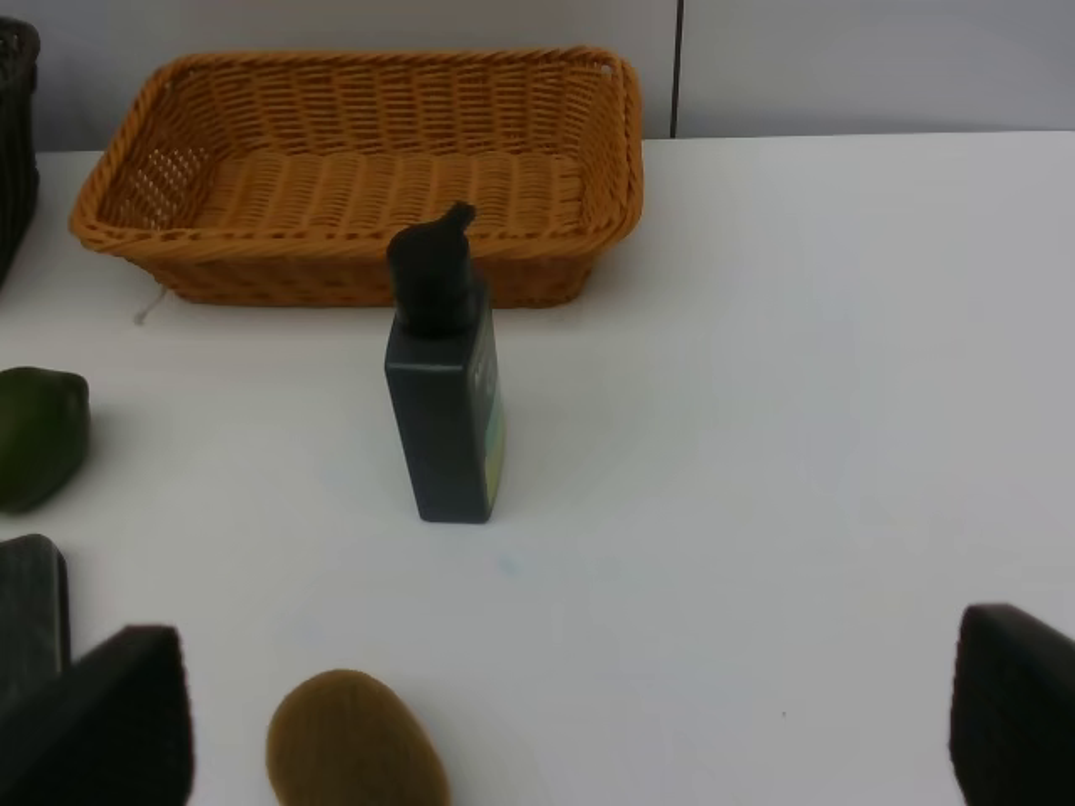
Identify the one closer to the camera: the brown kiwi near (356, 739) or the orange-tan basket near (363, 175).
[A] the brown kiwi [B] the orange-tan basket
[A]
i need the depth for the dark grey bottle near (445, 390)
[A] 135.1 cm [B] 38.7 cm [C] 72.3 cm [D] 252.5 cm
[B]
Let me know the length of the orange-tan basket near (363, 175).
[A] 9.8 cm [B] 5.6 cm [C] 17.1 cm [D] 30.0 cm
[D]
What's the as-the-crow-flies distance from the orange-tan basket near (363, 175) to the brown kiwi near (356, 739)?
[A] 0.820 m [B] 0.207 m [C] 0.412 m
[C]
